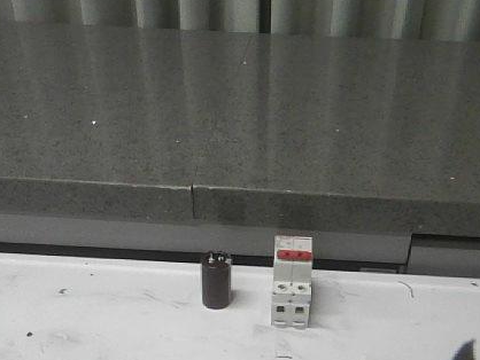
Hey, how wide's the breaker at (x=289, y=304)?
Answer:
3.5 cm
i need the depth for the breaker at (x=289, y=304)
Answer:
51.9 cm
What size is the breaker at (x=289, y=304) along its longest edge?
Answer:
8.6 cm
